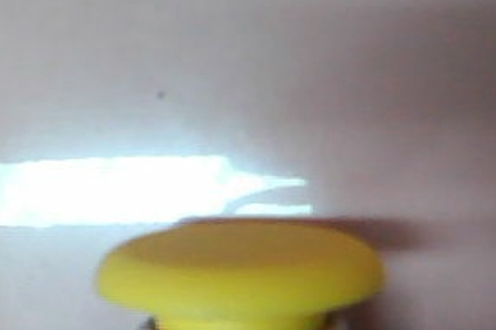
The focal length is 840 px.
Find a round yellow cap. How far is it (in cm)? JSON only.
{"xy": [233, 284], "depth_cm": 10.3}
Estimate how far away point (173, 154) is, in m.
0.137
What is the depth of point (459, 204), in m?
0.136
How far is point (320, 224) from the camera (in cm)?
13.8
